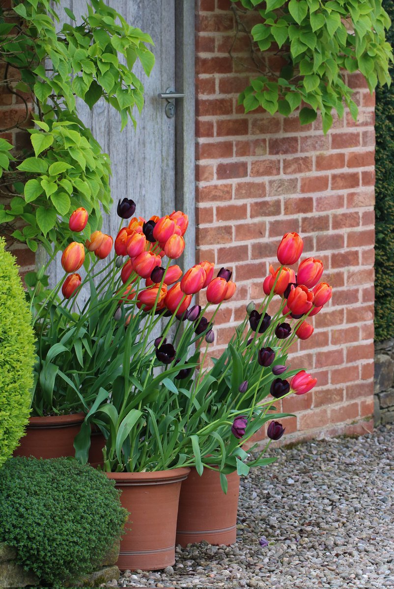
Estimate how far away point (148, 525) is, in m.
5.452
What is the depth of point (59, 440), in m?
5.605
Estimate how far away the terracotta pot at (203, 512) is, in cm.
595.1
